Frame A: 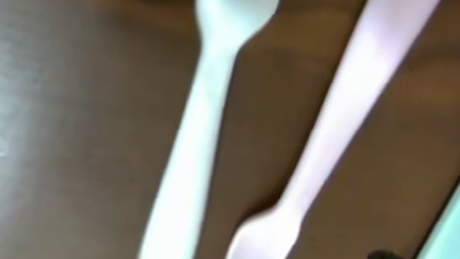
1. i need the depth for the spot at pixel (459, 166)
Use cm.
21 centimetres
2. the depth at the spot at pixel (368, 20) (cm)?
16 centimetres
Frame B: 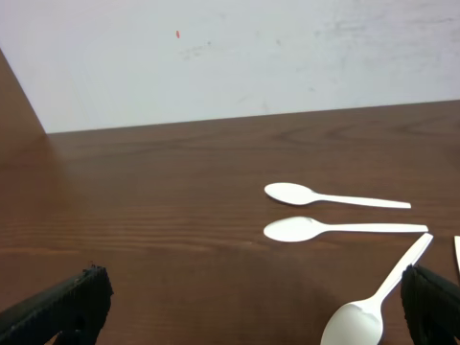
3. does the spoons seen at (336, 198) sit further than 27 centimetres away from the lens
yes
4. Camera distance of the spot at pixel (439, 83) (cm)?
51 centimetres
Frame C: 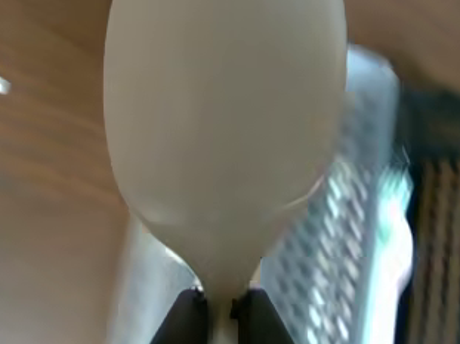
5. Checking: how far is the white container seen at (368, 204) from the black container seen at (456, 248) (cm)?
12 centimetres
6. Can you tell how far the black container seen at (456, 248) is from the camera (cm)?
36 centimetres
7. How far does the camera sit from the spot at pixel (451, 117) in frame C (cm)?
33 centimetres
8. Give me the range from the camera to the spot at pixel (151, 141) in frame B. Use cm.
59 centimetres
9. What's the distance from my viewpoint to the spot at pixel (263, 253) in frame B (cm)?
32 centimetres
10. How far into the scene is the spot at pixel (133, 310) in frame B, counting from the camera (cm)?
29 centimetres
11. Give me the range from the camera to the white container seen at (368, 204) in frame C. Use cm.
28 centimetres
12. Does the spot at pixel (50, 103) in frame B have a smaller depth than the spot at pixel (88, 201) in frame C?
no
